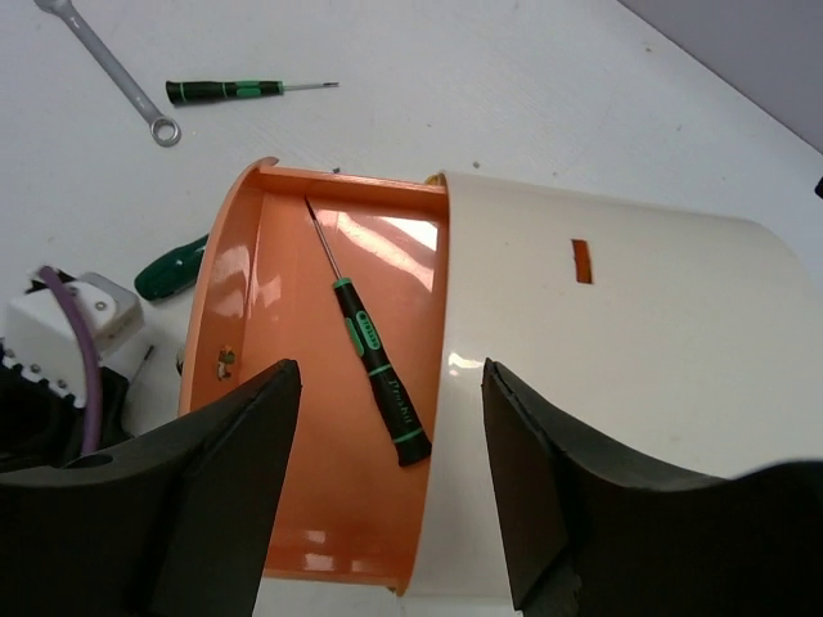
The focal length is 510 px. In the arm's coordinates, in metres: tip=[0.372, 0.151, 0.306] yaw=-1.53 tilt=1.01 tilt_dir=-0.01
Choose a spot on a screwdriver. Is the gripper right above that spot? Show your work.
Screwdriver: at (401, 420)
Where the gripper would land: (385, 374)
Gap right in the image ≈ 0.009 m
Gap up in the image ≈ -0.022 m
Image right, in the arm's axes = (cos(yaw), sin(yaw)) = (cos(-1.53), sin(-1.53)) = (0.041, -0.999)
Image up, in the arm's axes = (-sin(yaw), cos(yaw)) = (0.999, 0.041)
Move = gap right * image right + gap up * image up = 0.009 * (0.041, -0.999) + (-0.022) * (0.999, 0.041) = (-0.022, -0.010) m
Target = tip + move = (0.372, 0.151) + (-0.022, -0.010) = (0.350, 0.141) m
Length of the move = sqrt((-0.022)^2 + (-0.010)^2) = 0.024 m
Lined up (within 0.02 m)? 0.024 >= 0.02, so no
